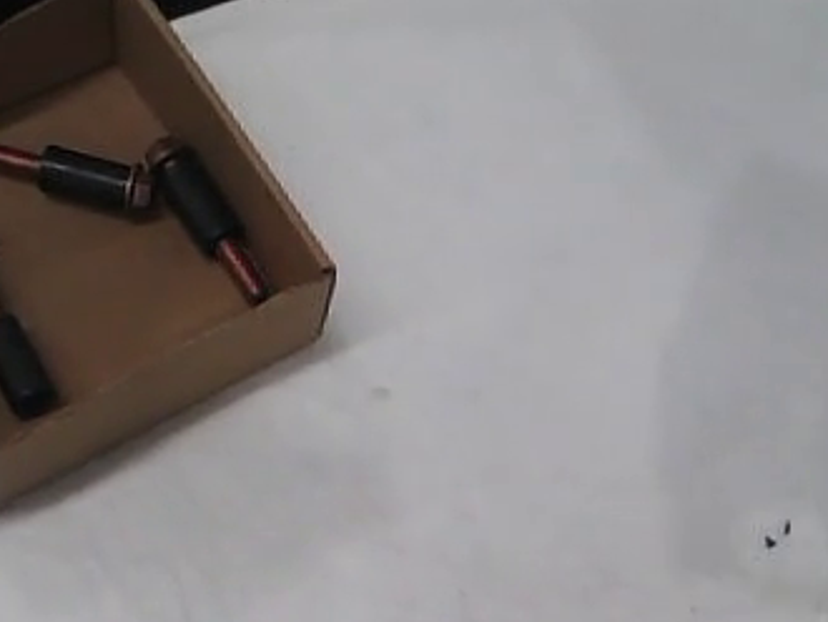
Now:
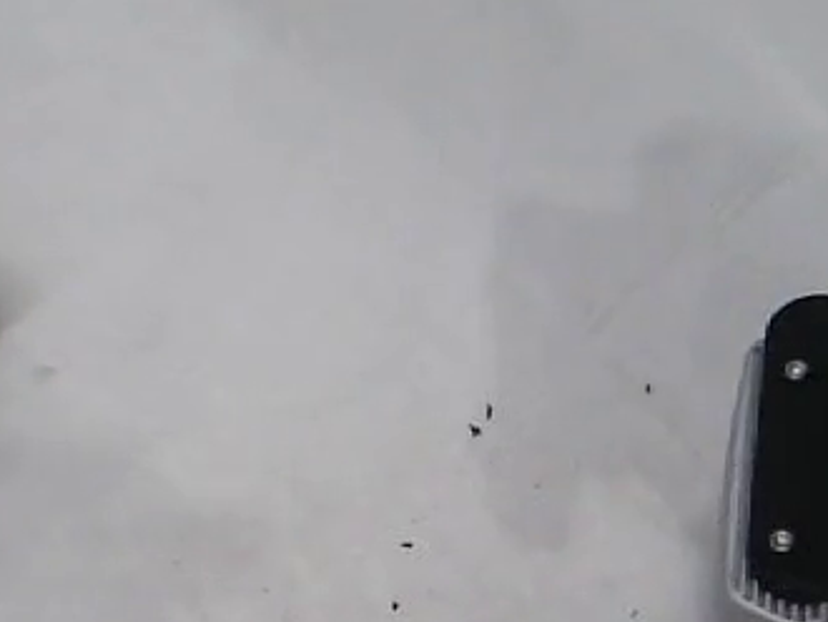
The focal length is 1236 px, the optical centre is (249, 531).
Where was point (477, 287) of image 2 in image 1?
[801, 407]
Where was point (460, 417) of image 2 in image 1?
[758, 527]
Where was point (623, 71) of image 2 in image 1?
out of view
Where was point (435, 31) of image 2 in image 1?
[814, 158]
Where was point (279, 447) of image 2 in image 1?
[579, 512]
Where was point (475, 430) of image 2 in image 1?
[770, 542]
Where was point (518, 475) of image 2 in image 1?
[801, 593]
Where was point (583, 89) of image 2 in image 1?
out of view
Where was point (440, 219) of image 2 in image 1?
[779, 336]
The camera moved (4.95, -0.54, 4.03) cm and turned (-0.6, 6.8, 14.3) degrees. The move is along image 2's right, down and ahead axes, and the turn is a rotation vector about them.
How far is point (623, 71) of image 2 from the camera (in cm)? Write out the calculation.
Same point in image 1: out of view, so can't triangulate
Estimated depth ≈ 47.8 cm
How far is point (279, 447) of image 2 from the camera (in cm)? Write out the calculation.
Same point in image 1: (579, 512)
Lens distortion: small
Corrected for the turn = (579, 512) rotated by (0.6, -6.8, -14.3) degrees = (412, 439)
Disparity in x = 412 - 279 = 133 px
Pixels from centre = 412 - 249 = 163 px
Depth = (focal length × move right - pixels from centre × move ahead) / disparity = (1236 × 4.95 - 163 × 4.03) / 133 = (6118.2 - 656.89) / 133 = 5461.31 / 133 = 41.1 cm
